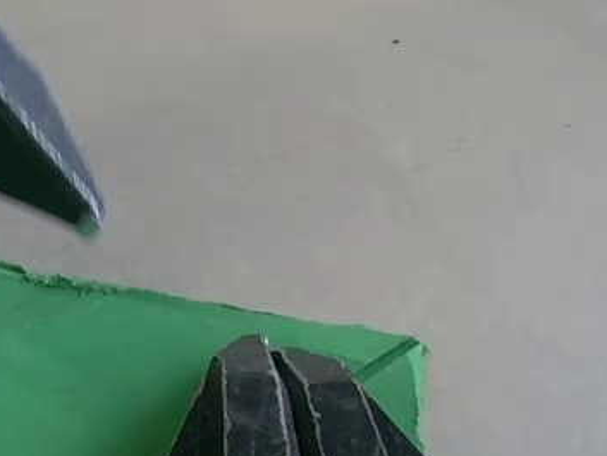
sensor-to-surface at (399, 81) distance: 184 mm.
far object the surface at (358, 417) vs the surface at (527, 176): The surface at (527, 176).
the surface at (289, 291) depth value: 129 mm.
